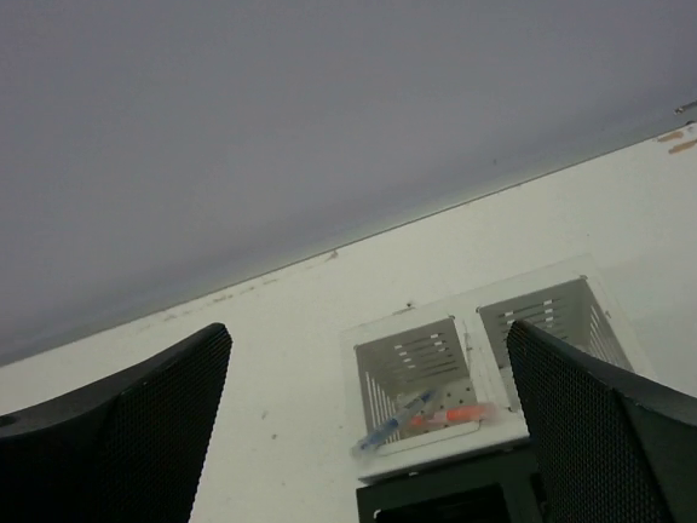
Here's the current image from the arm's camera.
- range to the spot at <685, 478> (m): 0.06
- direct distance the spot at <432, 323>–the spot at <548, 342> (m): 0.22
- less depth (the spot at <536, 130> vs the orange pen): orange pen
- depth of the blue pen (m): 0.31
